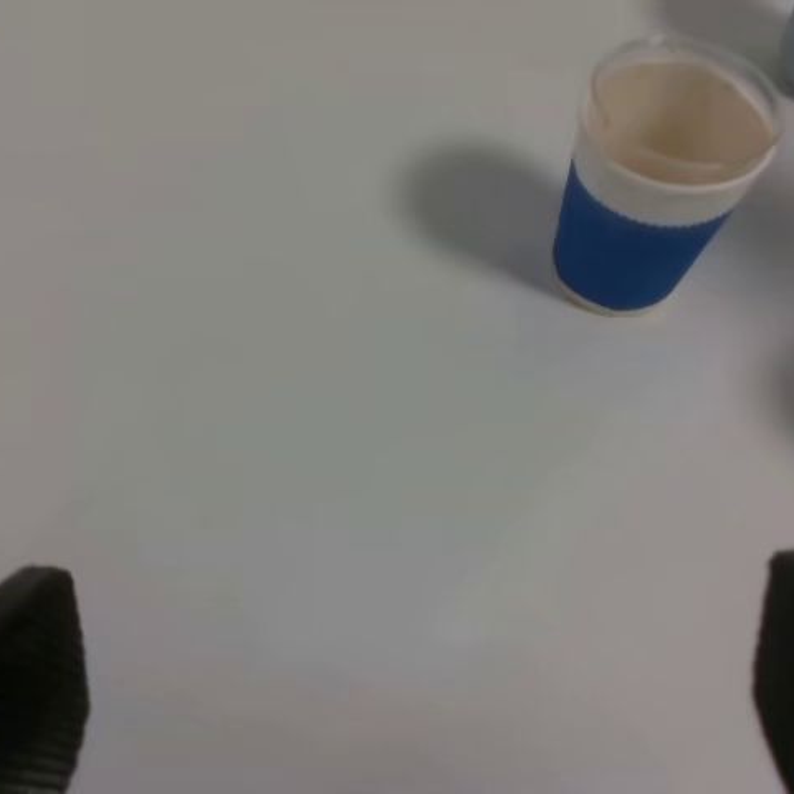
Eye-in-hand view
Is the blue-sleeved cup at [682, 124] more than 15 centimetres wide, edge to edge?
No.

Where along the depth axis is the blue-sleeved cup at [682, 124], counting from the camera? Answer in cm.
38.0 centimetres.

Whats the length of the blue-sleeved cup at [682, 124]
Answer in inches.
4.2 inches.

